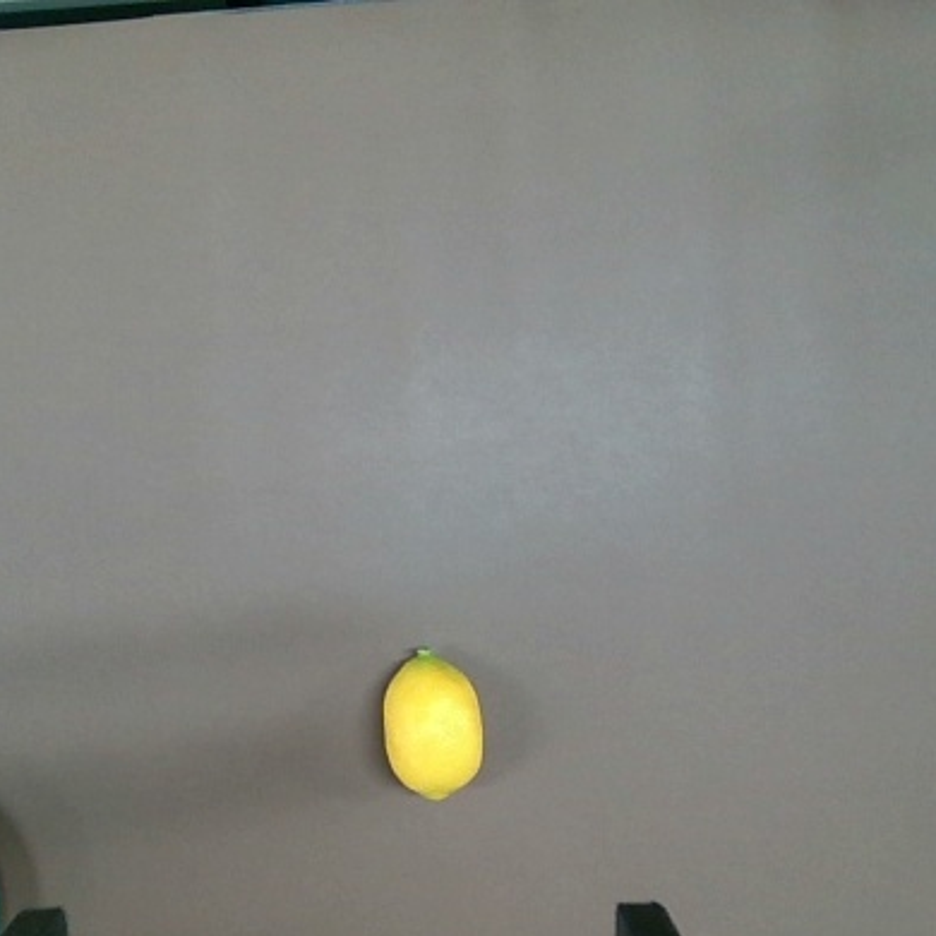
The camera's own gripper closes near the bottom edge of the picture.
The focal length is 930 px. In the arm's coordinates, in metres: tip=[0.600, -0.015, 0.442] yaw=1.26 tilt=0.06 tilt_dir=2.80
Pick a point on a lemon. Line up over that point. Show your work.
Lemon: pixel (435, 742)
Where the gripper would land: (383, 631)
Offset right in the picture ~ 0.032 m
Offset up in the picture ~ -0.062 m
Picture right, in the arm's axes = (cos(yaw), sin(yaw)) = (cos(1.26), sin(1.26)) = (0.306, 0.952)
Picture up, in the arm's axes = (-sin(yaw), cos(yaw)) = (-0.952, 0.306)
Move = offset right * picture right + offset up * picture up = 0.032 * (0.306, 0.952) + (-0.062) * (-0.952, 0.306) = (0.069, 0.011) m
New position = tip + move = (0.600, -0.015) + (0.069, 0.011) = (0.669, -0.004) m
Length of the move = sqrt(0.069**2 + 0.011**2) = 0.070 m
Lined up already (within 0.02 m)? 0.070 >= 0.02, so no
